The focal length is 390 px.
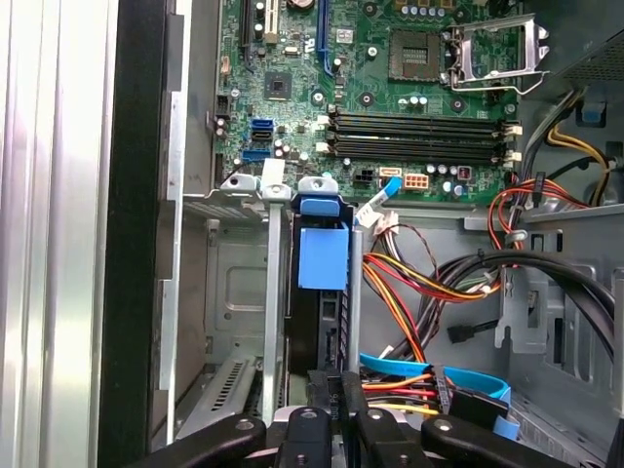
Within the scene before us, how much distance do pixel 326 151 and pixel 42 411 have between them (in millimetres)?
318

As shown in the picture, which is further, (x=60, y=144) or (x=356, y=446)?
(x=60, y=144)

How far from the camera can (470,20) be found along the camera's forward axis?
1.044ft

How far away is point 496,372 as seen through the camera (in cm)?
33.0

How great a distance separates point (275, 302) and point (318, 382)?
0.137ft

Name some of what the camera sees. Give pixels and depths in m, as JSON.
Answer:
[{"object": "disk", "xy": [322, 255], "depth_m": 0.169}]

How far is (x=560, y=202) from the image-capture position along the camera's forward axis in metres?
0.278

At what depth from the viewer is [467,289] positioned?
0.947 ft

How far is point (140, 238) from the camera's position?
15.1cm

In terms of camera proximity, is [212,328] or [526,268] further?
[212,328]

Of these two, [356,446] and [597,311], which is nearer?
[356,446]

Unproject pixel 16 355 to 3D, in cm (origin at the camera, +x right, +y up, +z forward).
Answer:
(-24.7, -9.7, 31.8)

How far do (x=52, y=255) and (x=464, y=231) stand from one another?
34.9 cm

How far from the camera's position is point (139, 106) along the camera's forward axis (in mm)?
151

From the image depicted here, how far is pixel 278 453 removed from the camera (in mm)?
94

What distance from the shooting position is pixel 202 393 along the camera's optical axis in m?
0.248

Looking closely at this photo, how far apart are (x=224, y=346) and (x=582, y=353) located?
28.0 cm

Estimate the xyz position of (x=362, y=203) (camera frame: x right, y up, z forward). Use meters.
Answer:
(0.042, 0.030, 0.320)
